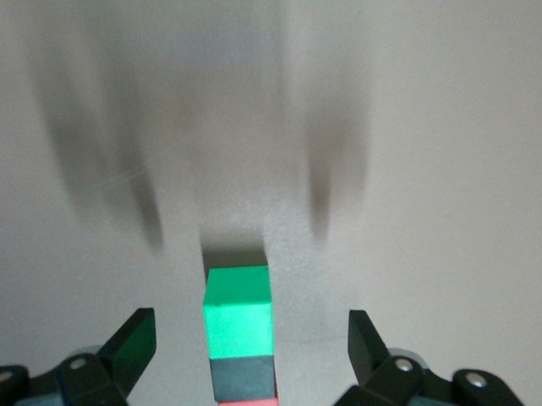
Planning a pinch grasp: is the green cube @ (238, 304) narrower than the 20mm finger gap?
No

